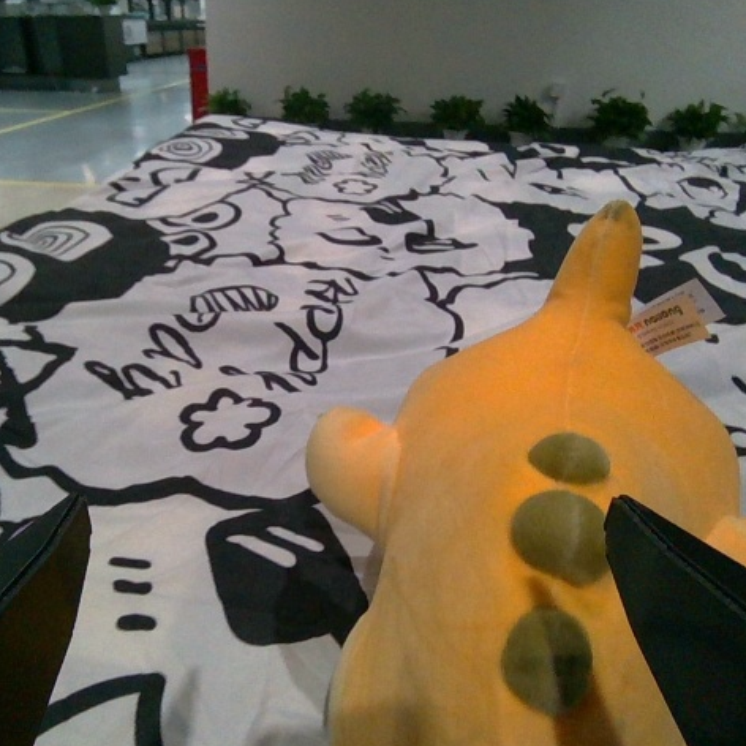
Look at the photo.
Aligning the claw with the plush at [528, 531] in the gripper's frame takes 4.6 centimeters right and 3.2 centimeters down.
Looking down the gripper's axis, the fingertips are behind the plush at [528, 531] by 3.1 centimeters.
